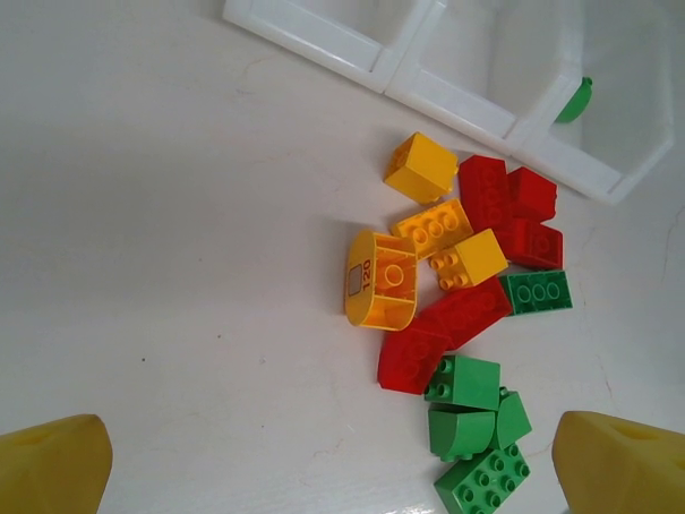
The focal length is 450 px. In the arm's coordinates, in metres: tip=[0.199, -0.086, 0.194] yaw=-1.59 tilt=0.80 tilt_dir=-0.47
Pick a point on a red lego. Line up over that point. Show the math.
Red lego: pixel (532, 191)
Spot straight below the gripper: (202, 406)
Offset right in the image ~ 0.241 m
Offset up in the image ~ 0.159 m
Image right, in the arm's axes = (cos(yaw), sin(yaw)) = (cos(-1.59), sin(-1.59)) = (-0.019, -1.000)
Image up, in the arm's axes = (-sin(yaw), cos(yaw)) = (1.000, -0.019)
Move = offset right * image right + offset up * image up = 0.241 * (-0.019, -1.000) + 0.159 * (1.000, -0.019) = (0.154, -0.244) m
Target = tip + move = (0.199, -0.086) + (0.154, -0.244) = (0.353, -0.330) m
Length of the move = sqrt(0.154**2 + (-0.244)**2) = 0.289 m
Lined up already (within 0.02 m)? 0.289 >= 0.02, so no
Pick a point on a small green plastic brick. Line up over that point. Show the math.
Small green plastic brick: pixel (477, 486)
Spot straight below the gripper: (202, 406)
Offset right in the image ~ 0.177 m
Offset up in the image ~ -0.055 m
Image right, in the arm's axes = (cos(yaw), sin(yaw)) = (cos(-1.59), sin(-1.59)) = (-0.019, -1.000)
Image up, in the arm's axes = (-sin(yaw), cos(yaw)) = (1.000, -0.019)
Move = offset right * image right + offset up * image up = 0.177 * (-0.019, -1.000) + (-0.055) * (1.000, -0.019) = (-0.058, -0.176) m
Target = tip + move = (0.199, -0.086) + (-0.058, -0.176) = (0.141, -0.262) m
Length of the move = sqrt((-0.058)**2 + (-0.176)**2) = 0.185 m
Lined up already (within 0.02 m)? 0.185 >= 0.02, so no
